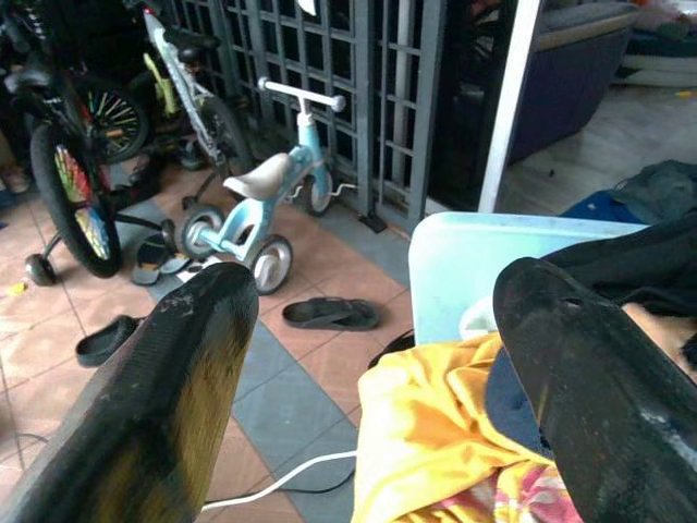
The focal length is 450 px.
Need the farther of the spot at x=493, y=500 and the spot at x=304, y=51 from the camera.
spot at x=304, y=51
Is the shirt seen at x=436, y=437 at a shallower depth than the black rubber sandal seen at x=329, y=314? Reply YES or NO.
YES
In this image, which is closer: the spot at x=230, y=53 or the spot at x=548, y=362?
spot at x=548, y=362
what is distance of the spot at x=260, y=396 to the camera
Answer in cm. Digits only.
96.2
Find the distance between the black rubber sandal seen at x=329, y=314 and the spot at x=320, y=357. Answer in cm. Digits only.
11.1
